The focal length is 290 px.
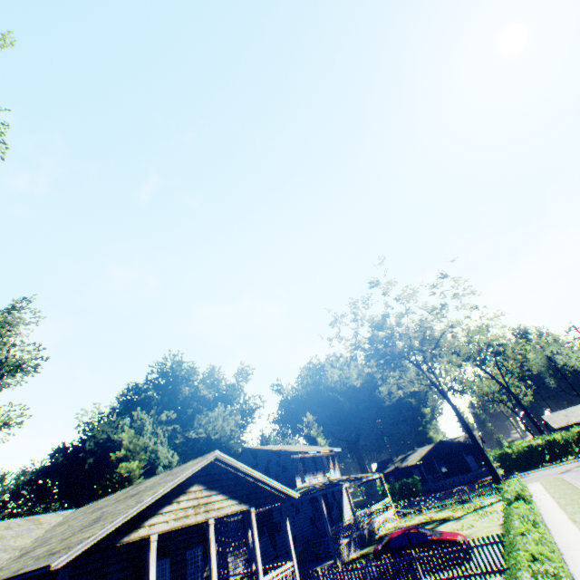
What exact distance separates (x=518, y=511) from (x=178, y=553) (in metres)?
15.6

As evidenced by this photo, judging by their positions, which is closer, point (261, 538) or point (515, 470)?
point (261, 538)

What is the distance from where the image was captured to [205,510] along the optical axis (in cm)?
1126

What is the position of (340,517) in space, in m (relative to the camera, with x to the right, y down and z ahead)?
(5.45, 24.61, 31.44)

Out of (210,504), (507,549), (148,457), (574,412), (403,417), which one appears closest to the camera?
(507,549)

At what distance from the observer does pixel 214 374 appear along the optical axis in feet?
174

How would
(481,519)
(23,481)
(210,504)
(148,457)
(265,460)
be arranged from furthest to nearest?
(23,481), (148,457), (265,460), (481,519), (210,504)

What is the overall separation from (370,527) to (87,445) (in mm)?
32026

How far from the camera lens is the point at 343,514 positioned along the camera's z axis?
32.1m

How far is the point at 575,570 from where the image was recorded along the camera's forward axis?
10.0m

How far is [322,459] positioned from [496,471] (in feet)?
56.5

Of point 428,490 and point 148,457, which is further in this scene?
point 428,490

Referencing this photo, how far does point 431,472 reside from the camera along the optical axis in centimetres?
5447

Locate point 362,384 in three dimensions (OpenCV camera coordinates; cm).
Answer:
(1920, 2492, 7631)

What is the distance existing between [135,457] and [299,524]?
1996cm

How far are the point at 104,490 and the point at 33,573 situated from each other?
41359 mm

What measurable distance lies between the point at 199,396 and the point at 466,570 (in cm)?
4154

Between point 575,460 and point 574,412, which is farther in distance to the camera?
point 574,412

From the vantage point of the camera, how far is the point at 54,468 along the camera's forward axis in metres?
38.6

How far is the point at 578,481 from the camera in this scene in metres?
23.8

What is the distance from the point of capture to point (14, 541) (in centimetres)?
1151

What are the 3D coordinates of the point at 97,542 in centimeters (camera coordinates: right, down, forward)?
(-544, 713, 820)

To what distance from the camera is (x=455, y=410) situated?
30.4 meters
